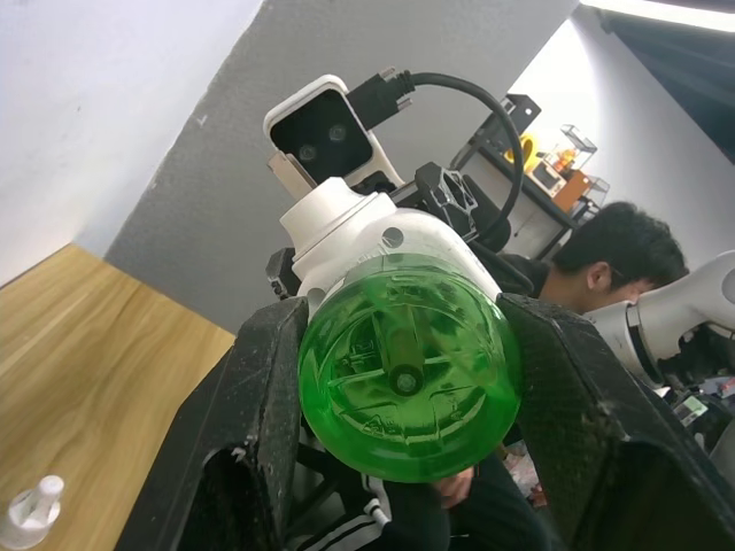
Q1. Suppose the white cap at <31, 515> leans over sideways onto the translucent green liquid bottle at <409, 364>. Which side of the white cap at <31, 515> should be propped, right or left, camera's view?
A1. right

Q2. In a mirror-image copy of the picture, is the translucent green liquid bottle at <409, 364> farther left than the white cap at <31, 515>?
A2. yes

